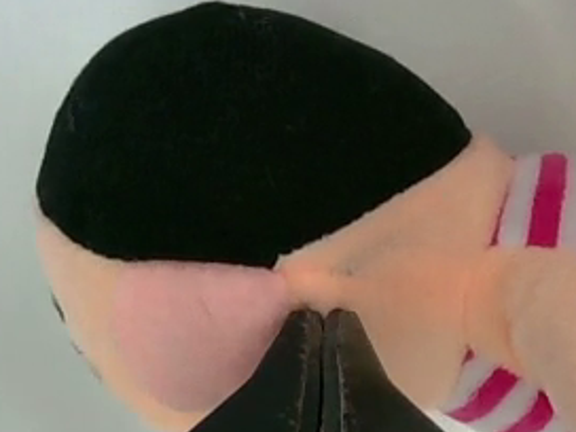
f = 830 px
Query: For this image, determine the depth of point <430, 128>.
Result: 16.4 cm.
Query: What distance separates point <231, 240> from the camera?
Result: 15.4 cm.
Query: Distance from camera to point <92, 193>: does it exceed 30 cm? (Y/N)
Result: N.
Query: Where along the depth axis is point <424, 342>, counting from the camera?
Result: 15.6 cm.
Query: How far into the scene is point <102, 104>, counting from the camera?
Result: 16.4 cm.
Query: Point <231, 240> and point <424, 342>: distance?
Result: 4.1 cm.
